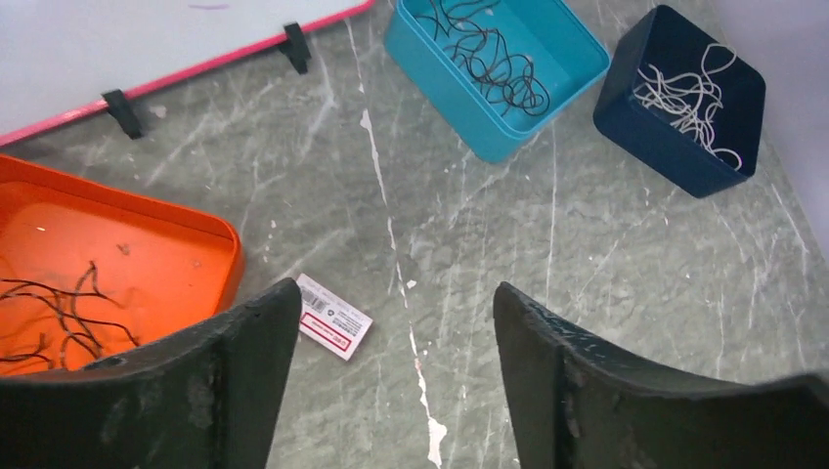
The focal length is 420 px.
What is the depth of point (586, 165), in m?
0.482
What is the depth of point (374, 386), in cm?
34.2
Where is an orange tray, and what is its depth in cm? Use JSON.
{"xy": [162, 249], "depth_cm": 32.0}
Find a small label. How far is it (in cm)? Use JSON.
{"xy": [335, 324], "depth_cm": 33.1}
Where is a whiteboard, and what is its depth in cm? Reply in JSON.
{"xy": [84, 48], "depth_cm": 30.0}
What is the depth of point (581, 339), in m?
0.093
